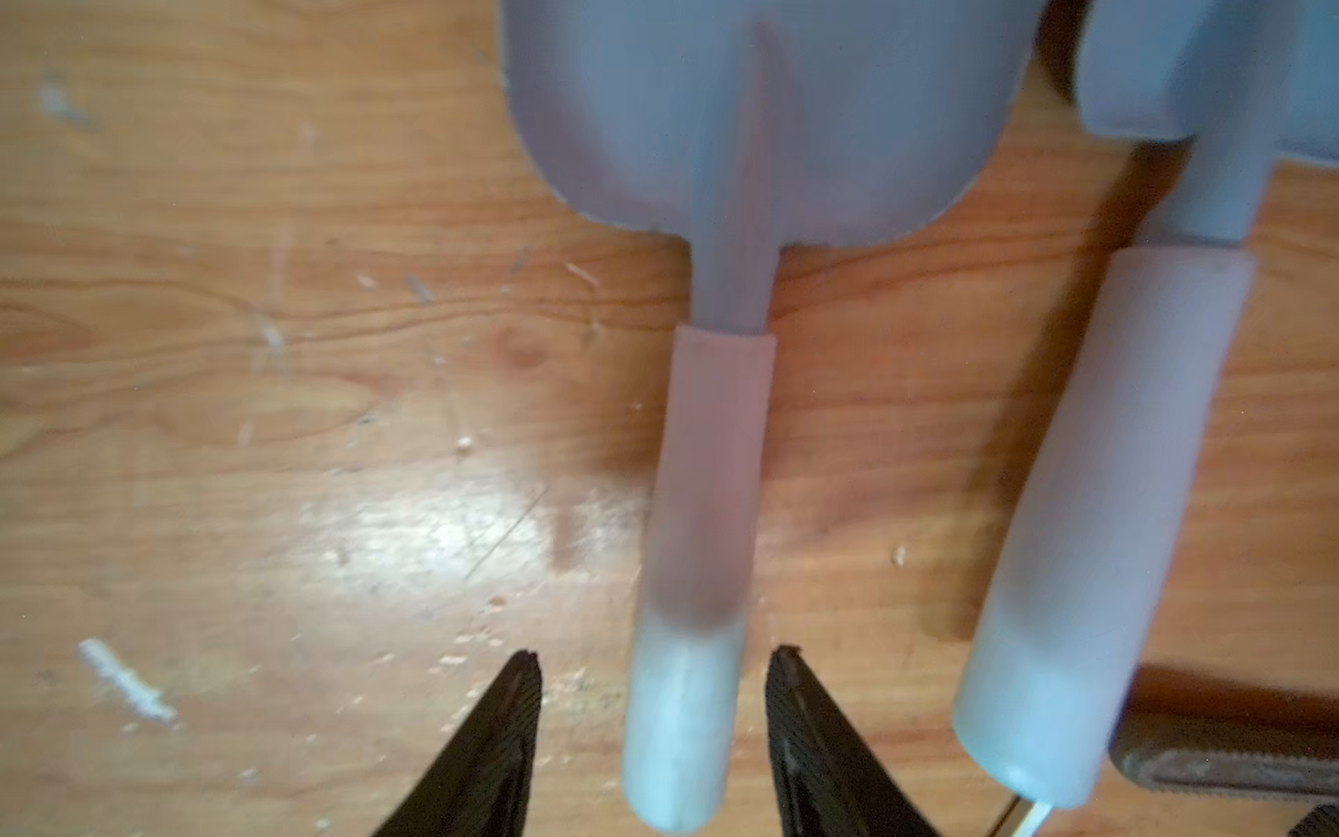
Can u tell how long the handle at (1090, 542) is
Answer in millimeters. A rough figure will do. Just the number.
104
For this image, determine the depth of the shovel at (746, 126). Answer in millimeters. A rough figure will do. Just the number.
78
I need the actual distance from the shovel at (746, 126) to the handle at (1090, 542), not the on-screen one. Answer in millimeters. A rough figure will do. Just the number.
96
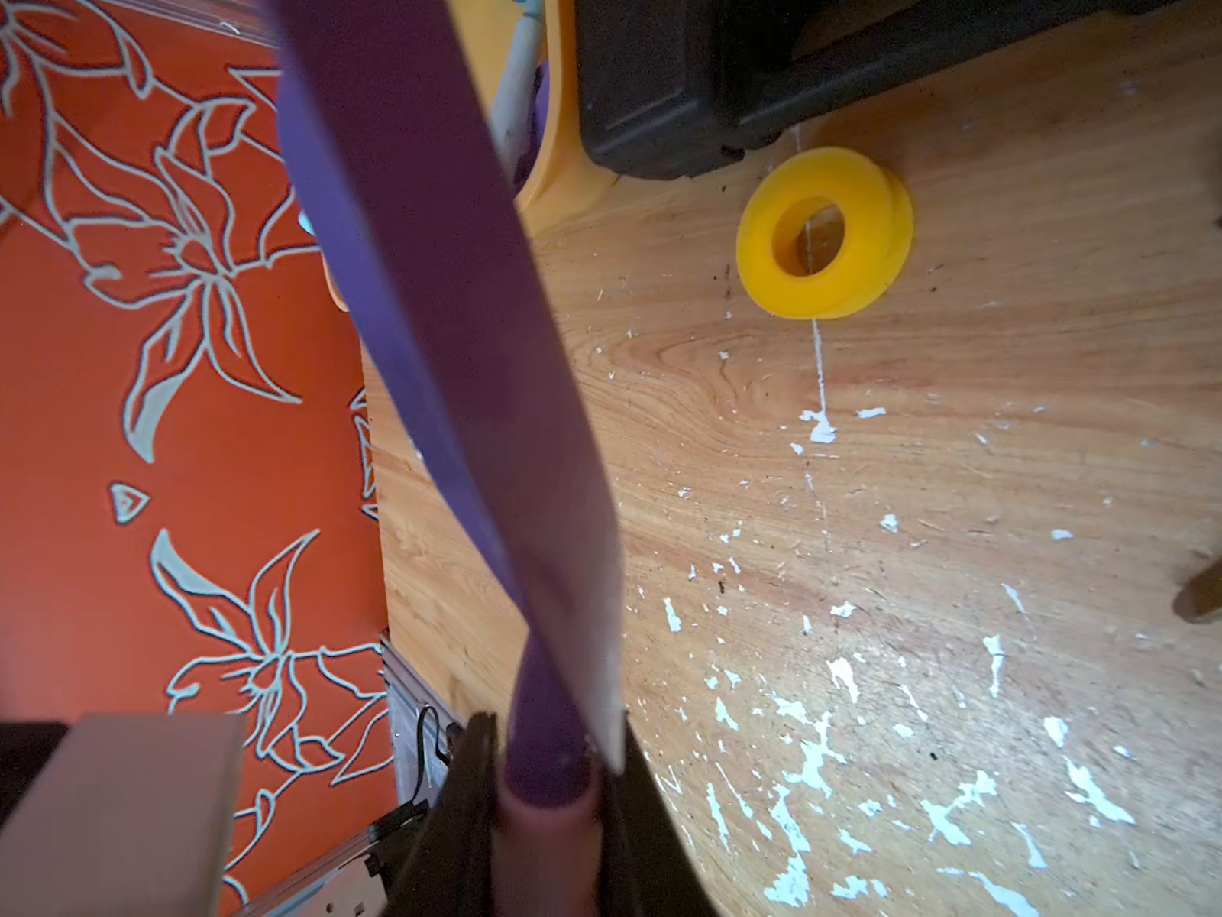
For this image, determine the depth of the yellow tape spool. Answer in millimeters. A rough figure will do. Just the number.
190
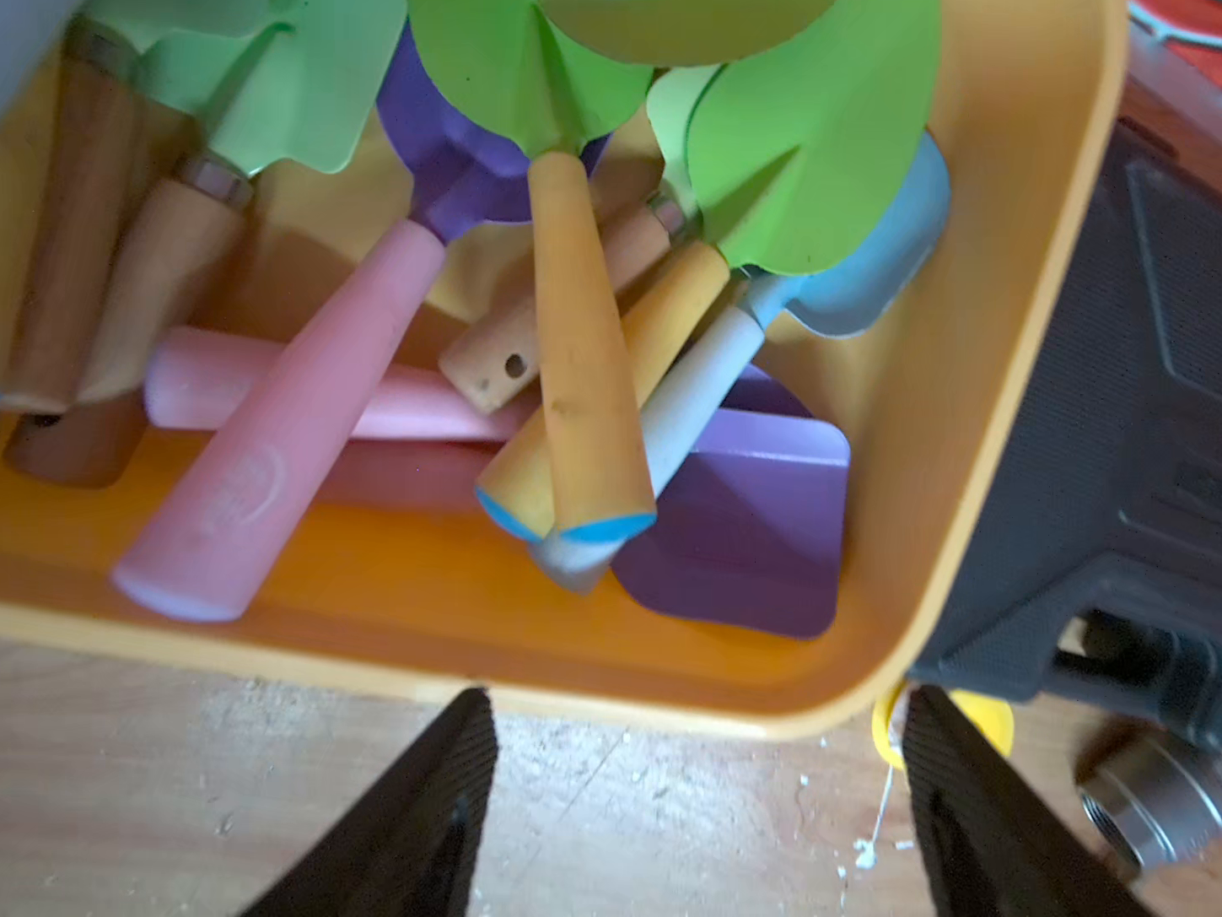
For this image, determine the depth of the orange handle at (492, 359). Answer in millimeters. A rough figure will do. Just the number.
164
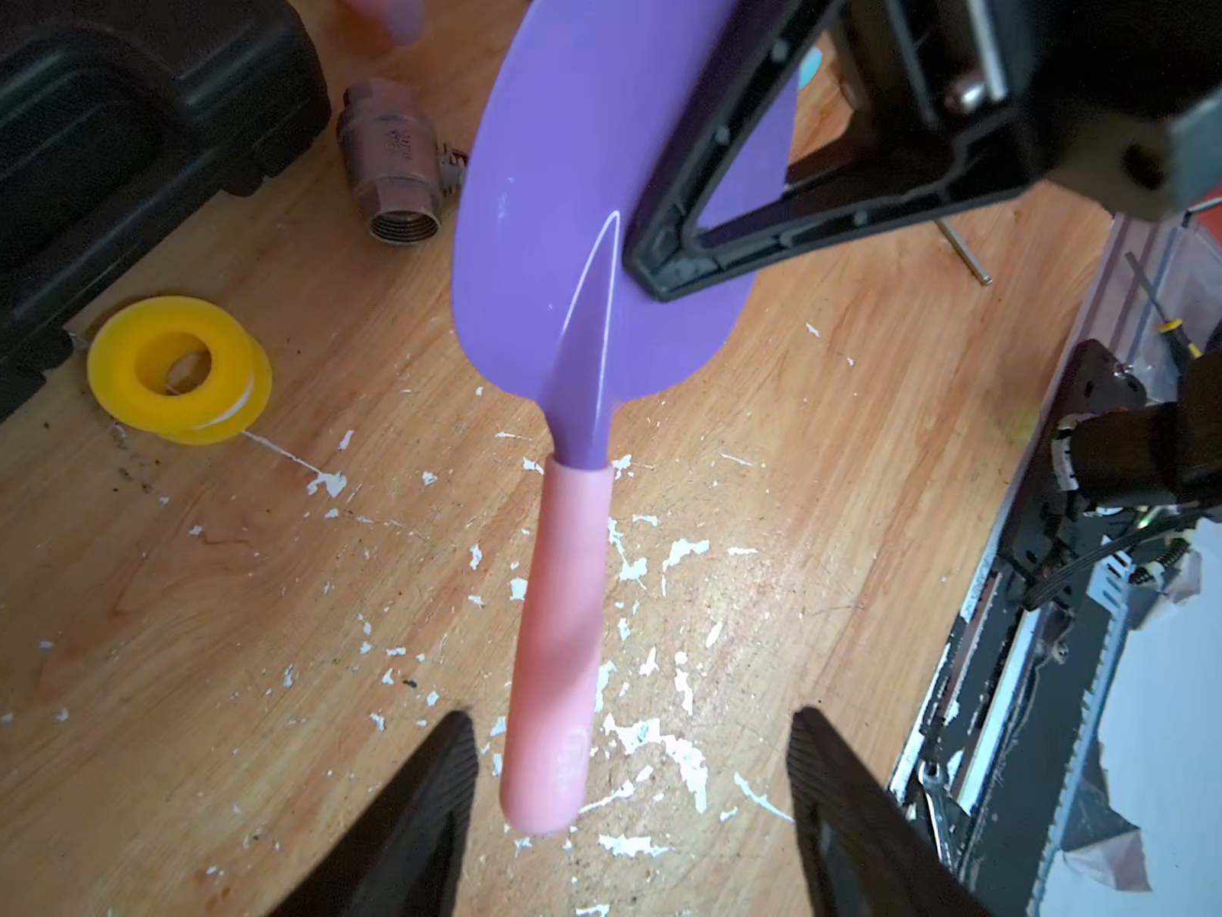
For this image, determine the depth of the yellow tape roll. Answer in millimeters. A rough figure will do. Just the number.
221
